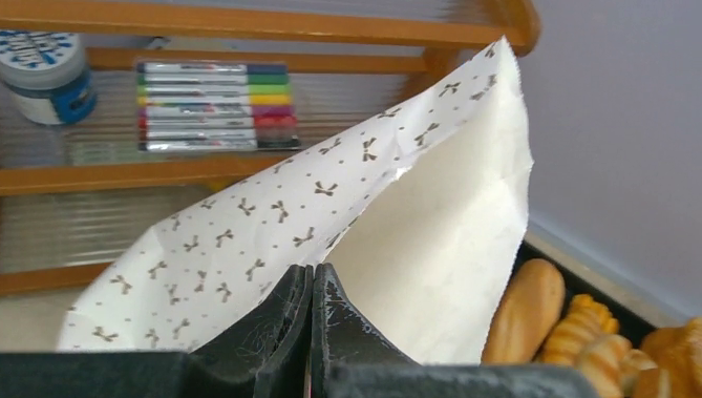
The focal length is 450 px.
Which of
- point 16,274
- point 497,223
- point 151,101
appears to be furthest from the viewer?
point 16,274

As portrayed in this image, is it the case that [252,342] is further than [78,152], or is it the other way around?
[78,152]

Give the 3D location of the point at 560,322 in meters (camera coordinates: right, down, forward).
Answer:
(0.266, 0.157, 0.578)

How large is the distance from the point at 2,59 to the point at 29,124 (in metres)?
0.075

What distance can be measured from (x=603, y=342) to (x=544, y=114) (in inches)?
10.54

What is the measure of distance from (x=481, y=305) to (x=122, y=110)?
0.370 meters

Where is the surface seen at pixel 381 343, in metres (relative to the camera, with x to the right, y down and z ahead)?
(0.006, 0.027, 0.084)

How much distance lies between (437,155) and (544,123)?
0.428 m

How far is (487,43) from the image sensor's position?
1.236 feet

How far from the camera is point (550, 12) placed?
44.1cm

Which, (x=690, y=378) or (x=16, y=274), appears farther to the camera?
(x=690, y=378)

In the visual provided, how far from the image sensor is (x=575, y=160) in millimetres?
574

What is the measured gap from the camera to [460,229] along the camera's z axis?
0.166 metres

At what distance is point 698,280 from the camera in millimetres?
654

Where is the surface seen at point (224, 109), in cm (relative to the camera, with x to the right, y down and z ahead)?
(-11.9, -8.3, 41.8)

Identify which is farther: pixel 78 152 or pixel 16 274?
pixel 16 274

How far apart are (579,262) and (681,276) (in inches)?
5.33

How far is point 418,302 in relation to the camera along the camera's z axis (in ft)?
0.541

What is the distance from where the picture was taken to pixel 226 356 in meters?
0.074

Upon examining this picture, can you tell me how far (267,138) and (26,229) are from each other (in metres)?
0.289

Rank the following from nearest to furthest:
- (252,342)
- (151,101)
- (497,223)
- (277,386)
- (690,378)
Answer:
(277,386)
(252,342)
(497,223)
(151,101)
(690,378)

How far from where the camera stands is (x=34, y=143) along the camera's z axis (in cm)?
37.3

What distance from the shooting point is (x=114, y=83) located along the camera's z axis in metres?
0.411
